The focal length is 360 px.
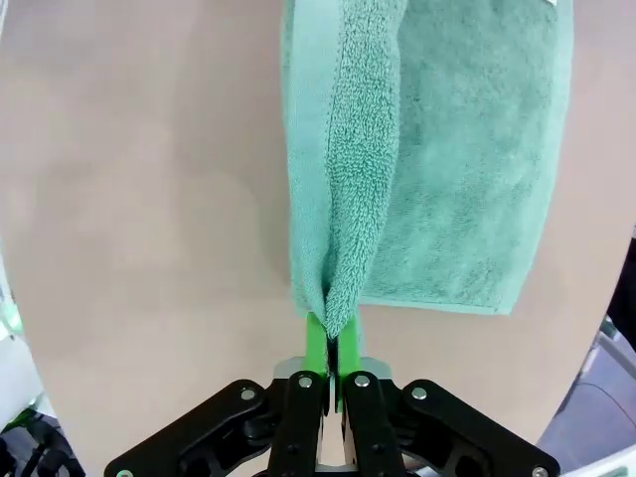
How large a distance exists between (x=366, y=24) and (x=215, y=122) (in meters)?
0.135

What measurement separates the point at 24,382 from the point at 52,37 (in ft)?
1.652

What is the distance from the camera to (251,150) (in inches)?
8.88

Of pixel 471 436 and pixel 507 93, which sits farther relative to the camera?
pixel 507 93

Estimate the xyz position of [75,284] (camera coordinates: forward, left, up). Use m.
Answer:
(0.252, 0.205, -0.032)

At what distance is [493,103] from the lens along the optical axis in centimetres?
21.7

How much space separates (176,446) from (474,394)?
1.019ft

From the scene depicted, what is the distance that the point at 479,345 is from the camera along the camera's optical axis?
0.287 meters

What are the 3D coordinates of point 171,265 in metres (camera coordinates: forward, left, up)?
(0.250, 0.109, -0.014)

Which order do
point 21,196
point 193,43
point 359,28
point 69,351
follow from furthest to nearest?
point 69,351
point 21,196
point 193,43
point 359,28

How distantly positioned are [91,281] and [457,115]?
303 millimetres

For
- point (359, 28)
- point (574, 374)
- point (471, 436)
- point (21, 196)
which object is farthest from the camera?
point (574, 374)

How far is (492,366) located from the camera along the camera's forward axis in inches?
11.72

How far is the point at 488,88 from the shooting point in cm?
21.4

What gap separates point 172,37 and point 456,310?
29.0cm

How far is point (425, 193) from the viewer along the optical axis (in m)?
0.238

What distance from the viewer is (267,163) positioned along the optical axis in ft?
0.751

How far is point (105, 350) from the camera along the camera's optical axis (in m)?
0.275

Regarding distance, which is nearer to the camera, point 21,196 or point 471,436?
point 471,436

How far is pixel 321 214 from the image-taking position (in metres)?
0.131

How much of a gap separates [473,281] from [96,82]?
318mm

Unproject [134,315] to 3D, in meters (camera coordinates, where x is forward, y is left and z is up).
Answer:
(0.264, 0.151, -0.056)

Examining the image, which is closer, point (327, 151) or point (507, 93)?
point (327, 151)
